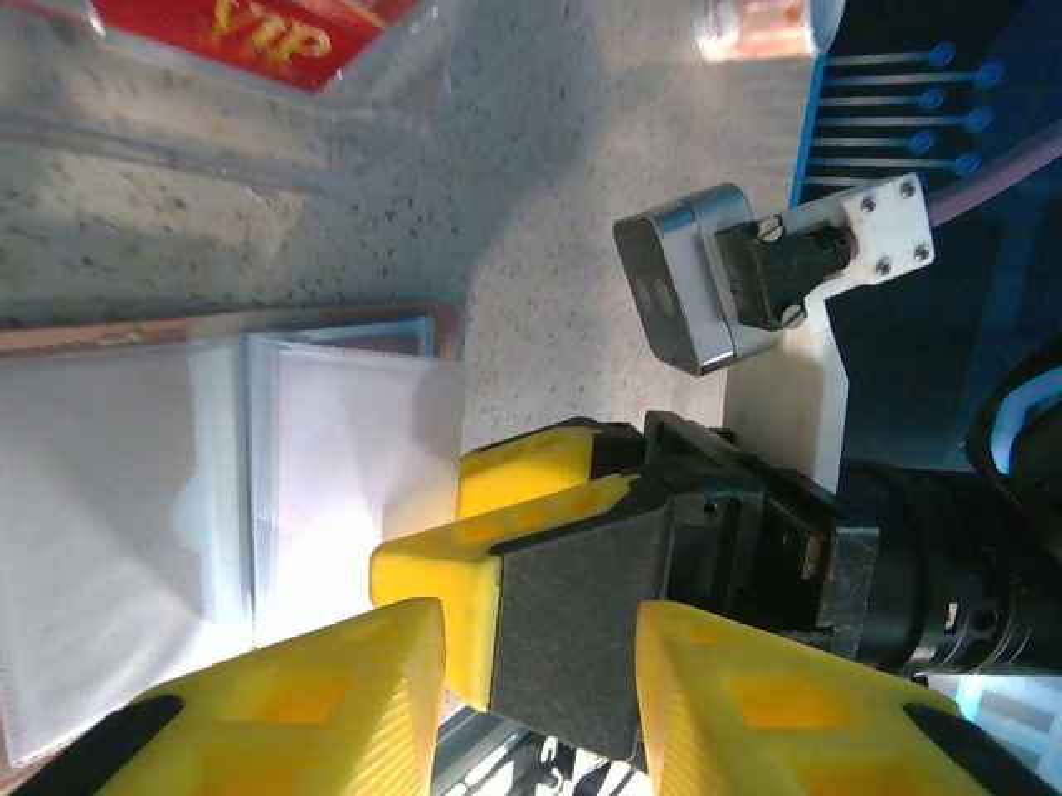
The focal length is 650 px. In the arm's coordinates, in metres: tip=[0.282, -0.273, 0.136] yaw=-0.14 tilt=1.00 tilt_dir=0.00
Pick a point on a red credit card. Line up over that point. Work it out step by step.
Red credit card: pixel (296, 42)
Where the gripper would land: (144, 451)
Gap right in the image ≈ 0.044 m
Gap up in the image ≈ 0.090 m
Image right, in the arm's axes = (cos(yaw), sin(yaw)) = (cos(-0.14), sin(-0.14)) = (0.990, -0.140)
Image up, in the arm's axes = (-sin(yaw), cos(yaw)) = (0.140, 0.990)
Move = gap right · image right + gap up · image up = 0.044 · (0.990, -0.140) + 0.090 · (0.140, 0.990) = (0.056, 0.083) m
New position = tip + move = (0.282, -0.273) + (0.056, 0.083) = (0.338, -0.190) m
Length of the move = √(0.056² + 0.083²) = 0.100 m
Lined up before the move (within 0.02 m)? 0.100 ≥ 0.02, so no
